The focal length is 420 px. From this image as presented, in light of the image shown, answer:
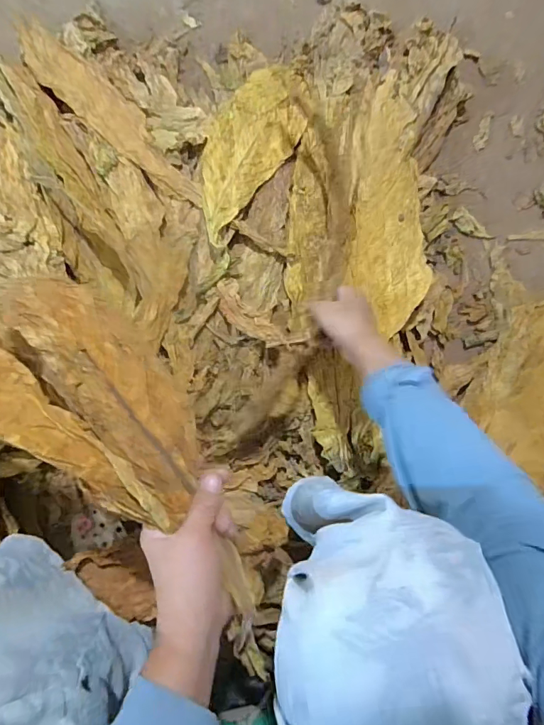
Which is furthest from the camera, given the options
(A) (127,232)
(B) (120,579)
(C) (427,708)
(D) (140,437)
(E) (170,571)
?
(A) (127,232)

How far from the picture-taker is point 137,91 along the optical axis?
59.7 centimetres

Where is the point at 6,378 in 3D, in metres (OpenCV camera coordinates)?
(-0.205, 0.012, 0.327)

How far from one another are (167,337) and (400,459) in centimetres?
32.8

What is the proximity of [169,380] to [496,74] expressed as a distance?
2.520 ft

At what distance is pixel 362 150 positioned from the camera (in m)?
0.627

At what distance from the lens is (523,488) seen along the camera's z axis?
30.1cm

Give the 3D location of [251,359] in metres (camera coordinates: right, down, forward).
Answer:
(-0.027, -0.004, 0.562)

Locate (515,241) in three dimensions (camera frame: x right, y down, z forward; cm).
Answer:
(40.6, -20.1, 69.8)

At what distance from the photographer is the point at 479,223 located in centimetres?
69.6

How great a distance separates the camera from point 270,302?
1.888ft

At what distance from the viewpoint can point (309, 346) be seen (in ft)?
1.749

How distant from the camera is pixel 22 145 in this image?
541 millimetres

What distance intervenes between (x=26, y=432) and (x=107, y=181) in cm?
39.6

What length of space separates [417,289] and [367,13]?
1.510 ft

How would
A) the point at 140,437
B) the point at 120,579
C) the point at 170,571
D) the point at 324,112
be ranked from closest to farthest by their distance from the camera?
1. the point at 170,571
2. the point at 140,437
3. the point at 120,579
4. the point at 324,112

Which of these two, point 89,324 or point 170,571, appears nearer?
point 170,571

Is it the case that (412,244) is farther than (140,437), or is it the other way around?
(412,244)

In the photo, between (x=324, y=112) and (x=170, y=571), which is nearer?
(x=170, y=571)

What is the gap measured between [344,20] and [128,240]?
0.510 meters

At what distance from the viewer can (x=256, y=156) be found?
590 millimetres

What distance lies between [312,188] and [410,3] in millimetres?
427

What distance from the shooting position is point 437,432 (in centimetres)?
35.6
